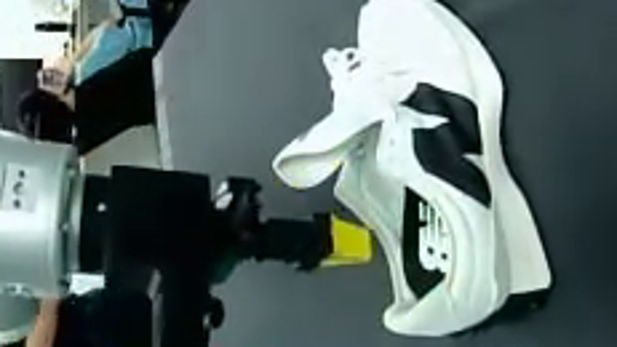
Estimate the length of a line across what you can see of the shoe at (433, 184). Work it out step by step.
True size ≈ 23.8 cm
Endpoints: (338, 51), (514, 296)
Size in pixels = √((514 - 338)² + (296 - 51)²) = 302 px
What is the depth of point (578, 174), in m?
0.37
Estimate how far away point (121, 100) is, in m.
2.29
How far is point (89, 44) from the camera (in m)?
2.14
